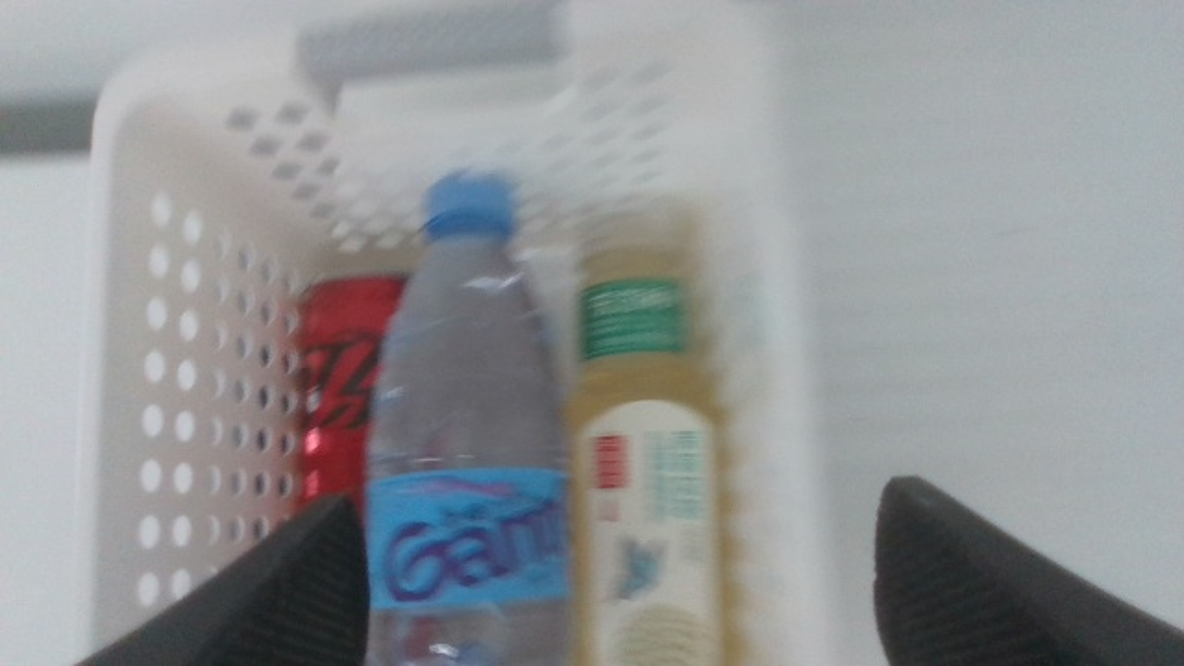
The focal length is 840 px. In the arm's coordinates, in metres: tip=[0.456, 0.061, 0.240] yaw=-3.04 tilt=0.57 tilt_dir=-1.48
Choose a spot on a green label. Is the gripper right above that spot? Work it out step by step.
Green label: at (631, 308)
Where the gripper would land: (611, 528)
Gap right in the image ≈ 0.009 m
Gap up in the image ≈ 0.072 m
Image right, in the arm's axes = (cos(yaw), sin(yaw)) = (cos(-3.04), sin(-3.04)) = (-0.995, -0.101)
Image up, in the arm's axes = (-sin(yaw), cos(yaw)) = (0.101, -0.995)
Move = gap right × image right + gap up × image up = 0.009 × (-0.995, -0.101) + 0.072 × (0.101, -0.995) = (-0.002, -0.073) m
Target = tip + move = (0.456, 0.061) + (-0.002, -0.073) = (0.454, -0.012) m
Length of the move = √((-0.002)² + (-0.073)²) = 0.073 m
Lined up (within 0.02 m)? 0.073 ≥ 0.02, so no
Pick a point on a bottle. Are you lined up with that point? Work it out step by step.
Bottle: at (467, 454)
Where the gripper would land: (611, 528)
Gap right in the image ≈ -0.041 m
Gap up in the image ≈ 0.023 m
Image right, in the arm's axes = (cos(yaw), sin(yaw)) = (cos(-3.04), sin(-3.04)) = (-0.995, -0.101)
Image up, in the arm's axes = (-sin(yaw), cos(yaw)) = (0.101, -0.995)
Move = gap right × image right + gap up × image up = -0.041 × (-0.995, -0.101) + 0.023 × (0.101, -0.995) = (0.043, -0.019) m
Target = tip + move = (0.456, 0.061) + (0.043, -0.019) = (0.499, 0.042) m
Length of the move = √(0.043² + (-0.019)²) = 0.047 m
Lined up (within 0.02 m)? 0.047 ≥ 0.02, so no
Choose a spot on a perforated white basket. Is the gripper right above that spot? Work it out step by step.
Perforated white basket: at (272, 154)
Where the gripper would land: (611, 528)
Gap right in the image ≈ -0.104 m
Gap up in the image ≈ 0.121 m
Image right, in the arm's axes = (cos(yaw), sin(yaw)) = (cos(-3.04), sin(-3.04)) = (-0.995, -0.101)
Image up, in the arm's axes = (-sin(yaw), cos(yaw)) = (0.101, -0.995)
Move = gap right × image right + gap up × image up = -0.104 × (-0.995, -0.101) + 0.121 × (0.101, -0.995) = (0.116, -0.110) m
Target = tip + move = (0.456, 0.061) + (0.116, -0.110) = (0.572, -0.049) m
Length of the move = √(0.116² + (-0.110)²) = 0.160 m
Lined up (within 0.02 m)? 0.160 ≥ 0.02, so no
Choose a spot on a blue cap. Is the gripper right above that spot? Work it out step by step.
Blue cap: at (470, 202)
Where the gripper would land: (611, 528)
Gap right in the image ≈ -0.042 m
Gap up in the image ≈ 0.105 m
Image right, in the arm's axes = (cos(yaw), sin(yaw)) = (cos(-3.04), sin(-3.04)) = (-0.995, -0.101)
Image up, in the arm's axes = (-sin(yaw), cos(yaw)) = (0.101, -0.995)
Move = gap right × image right + gap up × image up = -0.042 × (-0.995, -0.101) + 0.105 × (0.101, -0.995) = (0.052, -0.100) m
Target = tip + move = (0.456, 0.061) + (0.052, -0.100) = (0.508, -0.039) m
Length of the move = √(0.052² + (-0.100)²) = 0.113 m
Lined up (within 0.02 m)? 0.113 ≥ 0.02, so no
